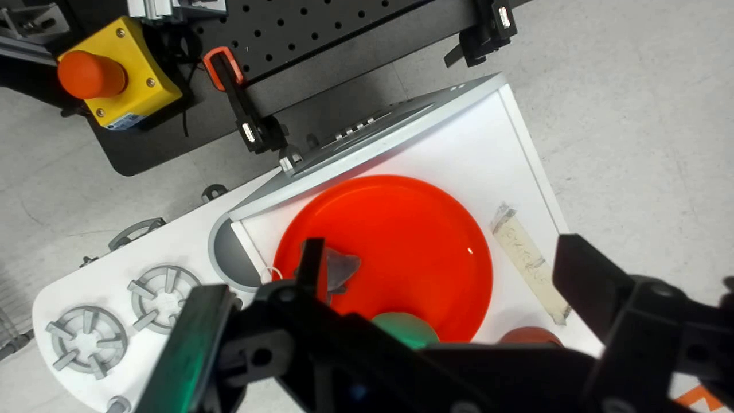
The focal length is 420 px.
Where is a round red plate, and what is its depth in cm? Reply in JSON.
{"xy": [386, 218], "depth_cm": 35.2}
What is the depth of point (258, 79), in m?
0.43
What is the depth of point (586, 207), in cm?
120.8
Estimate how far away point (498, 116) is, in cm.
34.2
